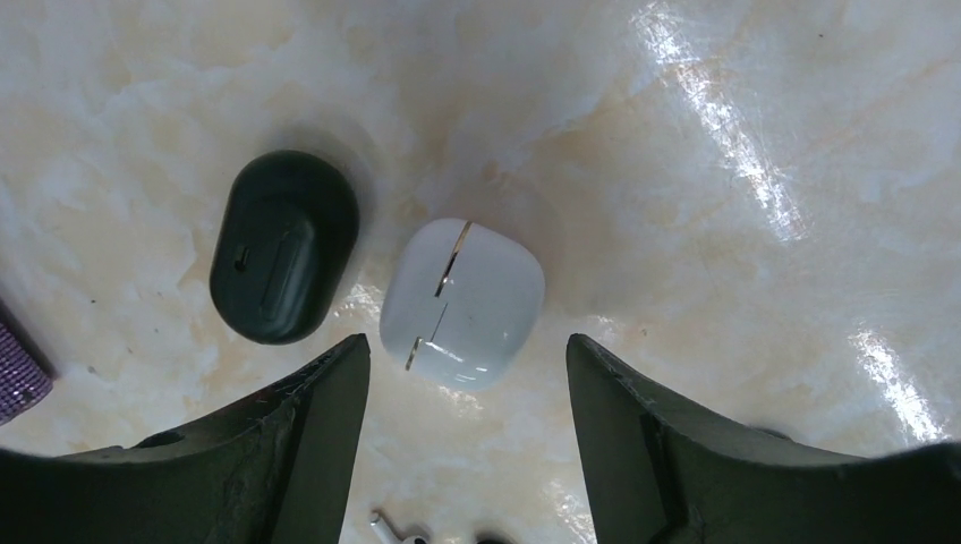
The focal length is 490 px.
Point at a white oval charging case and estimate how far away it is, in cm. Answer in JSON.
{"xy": [465, 291], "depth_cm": 13.9}
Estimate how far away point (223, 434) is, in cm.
7.4
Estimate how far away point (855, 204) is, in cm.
13.4
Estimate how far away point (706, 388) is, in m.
0.165
